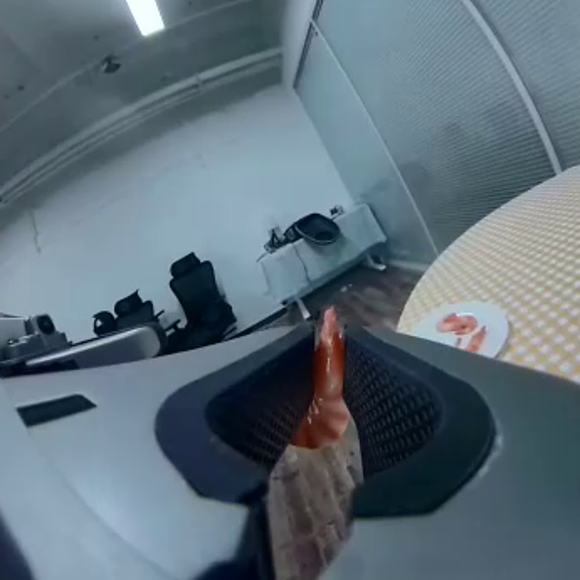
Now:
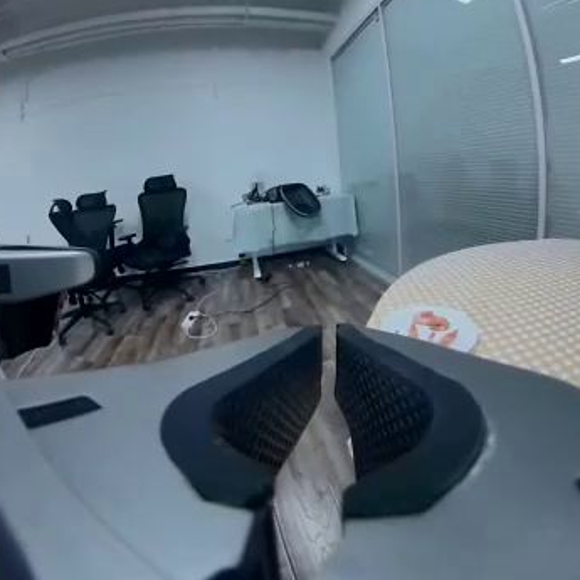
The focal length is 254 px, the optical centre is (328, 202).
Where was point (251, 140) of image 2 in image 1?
[252, 192]
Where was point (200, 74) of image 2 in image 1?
[182, 151]
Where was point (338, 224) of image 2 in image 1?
[363, 237]
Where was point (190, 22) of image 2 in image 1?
[153, 109]
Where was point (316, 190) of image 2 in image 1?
[330, 214]
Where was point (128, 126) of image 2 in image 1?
[137, 224]
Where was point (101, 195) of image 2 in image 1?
[135, 296]
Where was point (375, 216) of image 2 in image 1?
[396, 215]
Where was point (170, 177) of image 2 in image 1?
[191, 255]
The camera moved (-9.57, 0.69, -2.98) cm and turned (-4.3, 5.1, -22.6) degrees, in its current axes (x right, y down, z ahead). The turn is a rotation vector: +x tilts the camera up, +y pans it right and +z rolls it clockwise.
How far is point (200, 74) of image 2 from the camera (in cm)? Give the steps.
Same point in image 1: (182, 151)
Lens distortion: too large to triangulate
Depth: about 252.0 cm
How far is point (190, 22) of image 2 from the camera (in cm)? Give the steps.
Same point in image 1: (153, 109)
Lens distortion: too large to triangulate
Depth: about 207.9 cm
